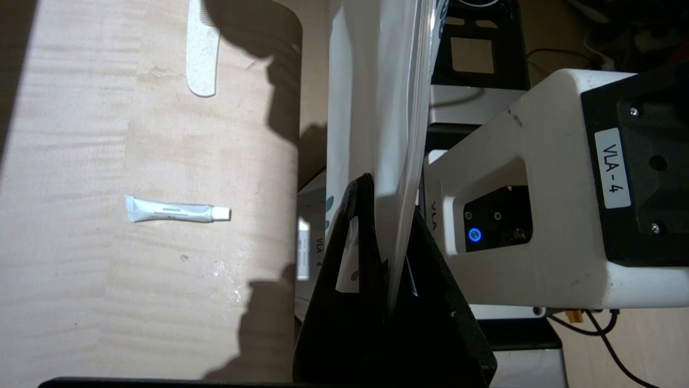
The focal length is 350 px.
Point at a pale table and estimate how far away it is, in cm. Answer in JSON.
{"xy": [107, 270], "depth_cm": 24.4}
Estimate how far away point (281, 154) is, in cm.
29.2
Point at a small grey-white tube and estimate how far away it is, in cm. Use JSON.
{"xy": [178, 210], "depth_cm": 25.6}
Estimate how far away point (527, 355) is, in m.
0.374
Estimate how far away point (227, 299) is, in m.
0.256
